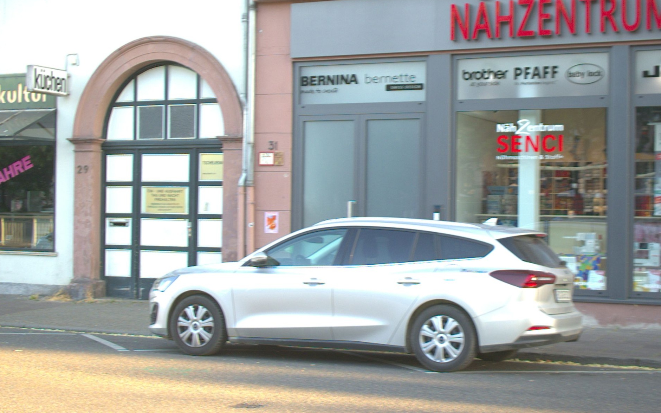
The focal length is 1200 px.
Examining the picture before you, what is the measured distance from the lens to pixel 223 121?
18048 mm

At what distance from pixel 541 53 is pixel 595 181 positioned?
3.44 meters

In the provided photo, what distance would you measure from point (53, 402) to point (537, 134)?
8.39 meters

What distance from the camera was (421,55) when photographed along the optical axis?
16.3 metres

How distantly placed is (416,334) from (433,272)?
630 millimetres

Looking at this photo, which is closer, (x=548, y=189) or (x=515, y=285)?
(x=515, y=285)

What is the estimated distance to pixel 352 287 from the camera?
38.7 ft

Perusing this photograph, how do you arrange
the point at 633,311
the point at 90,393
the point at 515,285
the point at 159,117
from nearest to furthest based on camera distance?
the point at 90,393 → the point at 515,285 → the point at 633,311 → the point at 159,117

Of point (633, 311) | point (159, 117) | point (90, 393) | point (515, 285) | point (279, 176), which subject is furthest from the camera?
point (159, 117)

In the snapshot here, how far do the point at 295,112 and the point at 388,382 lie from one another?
7172mm

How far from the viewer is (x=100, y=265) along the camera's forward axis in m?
18.7

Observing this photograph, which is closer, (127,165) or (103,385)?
(103,385)

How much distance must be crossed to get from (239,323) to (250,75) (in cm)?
606

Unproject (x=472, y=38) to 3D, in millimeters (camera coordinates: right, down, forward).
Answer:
(1875, -2201, 15904)

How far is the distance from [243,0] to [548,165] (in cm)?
533

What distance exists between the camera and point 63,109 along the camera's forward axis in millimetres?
19131

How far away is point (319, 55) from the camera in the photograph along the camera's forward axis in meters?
16.9

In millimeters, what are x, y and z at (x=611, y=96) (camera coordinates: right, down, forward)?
(3562, -1377, 15231)

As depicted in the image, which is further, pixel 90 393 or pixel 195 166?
pixel 195 166

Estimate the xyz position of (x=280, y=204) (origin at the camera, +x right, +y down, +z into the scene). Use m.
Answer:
(-0.72, -0.03, 17.26)

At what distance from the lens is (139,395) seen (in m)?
9.63

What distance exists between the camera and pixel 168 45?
59.6ft

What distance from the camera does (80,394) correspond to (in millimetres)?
9597
